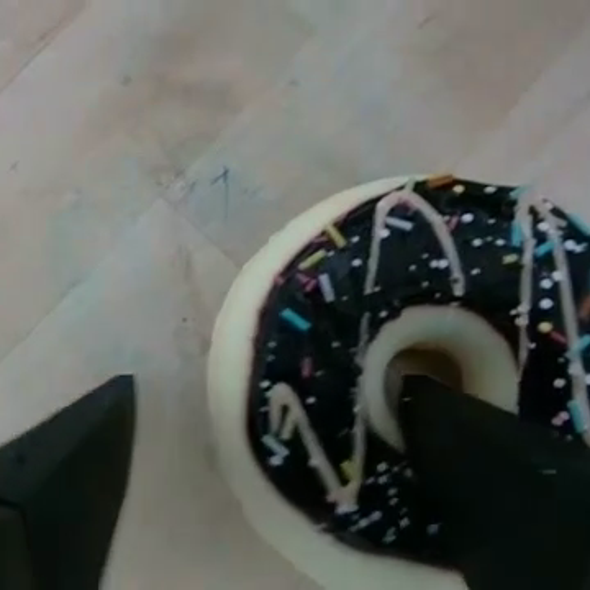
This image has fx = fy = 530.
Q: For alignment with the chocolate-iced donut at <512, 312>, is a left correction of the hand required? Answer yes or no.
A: No.
